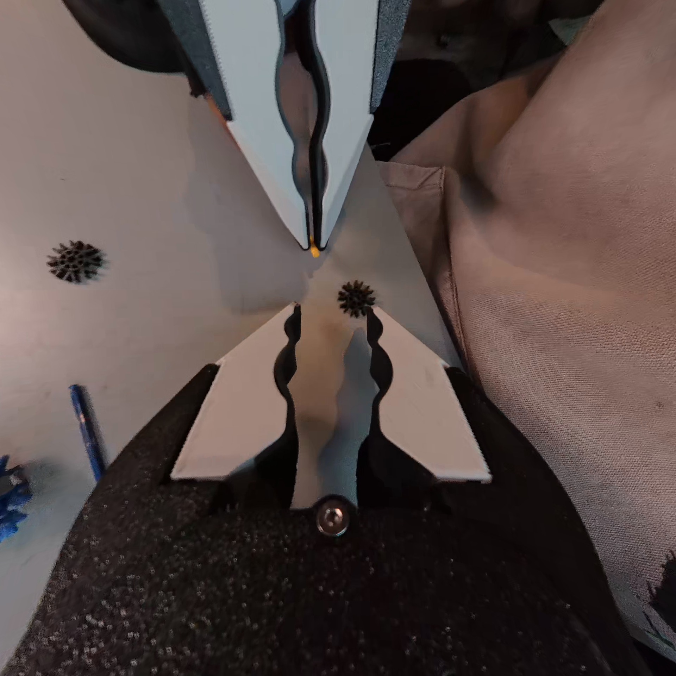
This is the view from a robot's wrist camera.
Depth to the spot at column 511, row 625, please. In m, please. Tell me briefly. I'd estimate 0.041 m.
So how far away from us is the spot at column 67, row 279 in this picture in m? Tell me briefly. Roughly 0.146 m from the viewpoint.
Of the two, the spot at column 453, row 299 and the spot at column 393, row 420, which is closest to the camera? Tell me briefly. That's the spot at column 393, row 420.
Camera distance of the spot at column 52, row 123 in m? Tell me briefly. That's 0.167 m.
